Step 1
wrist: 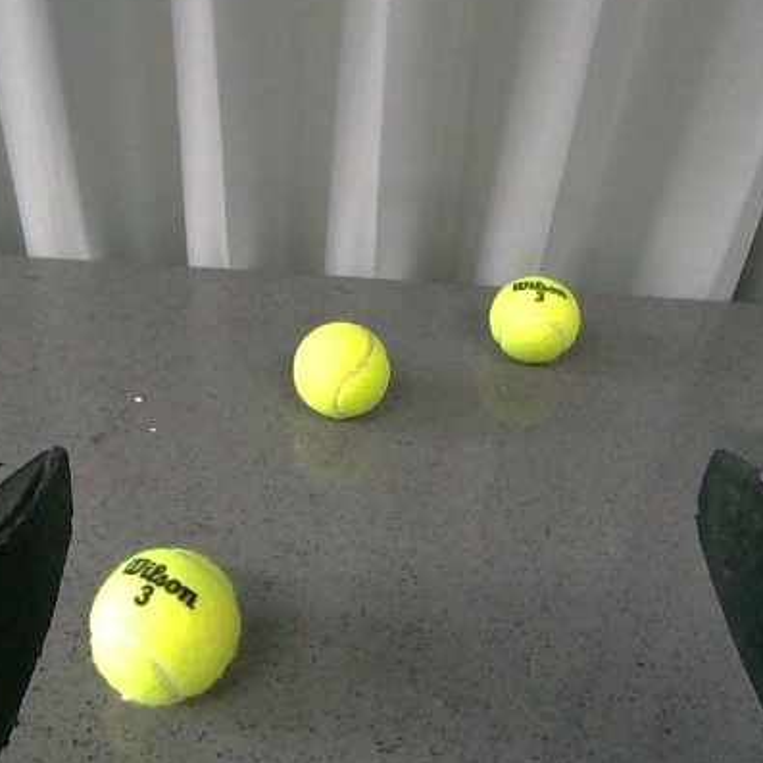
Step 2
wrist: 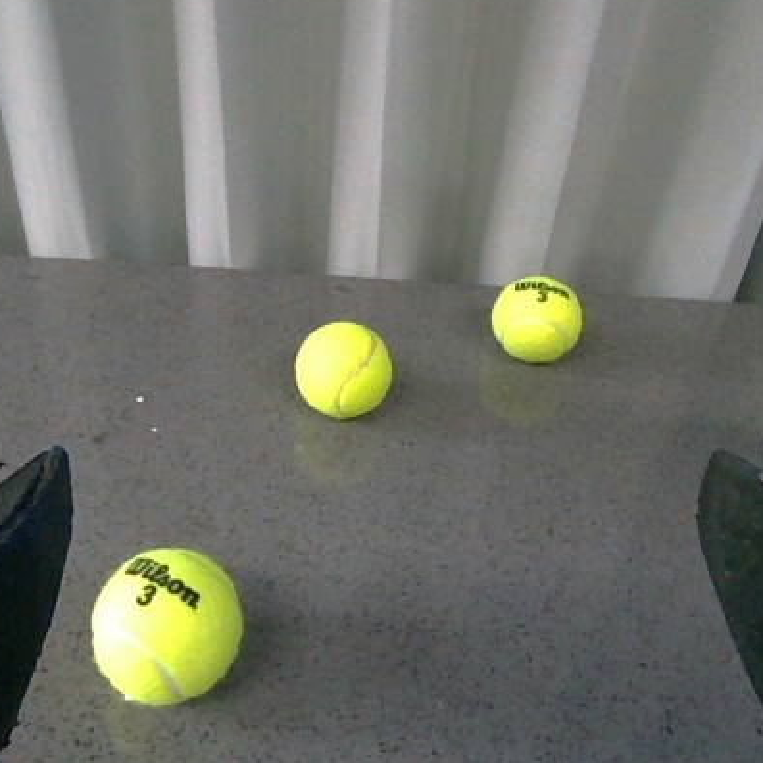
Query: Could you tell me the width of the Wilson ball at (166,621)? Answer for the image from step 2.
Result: Somewhere near 2.6 inches.
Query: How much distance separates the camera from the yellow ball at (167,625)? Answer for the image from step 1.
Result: 12.6 inches, roughly.
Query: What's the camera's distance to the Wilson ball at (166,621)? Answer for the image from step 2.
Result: 12.6 inches or so.
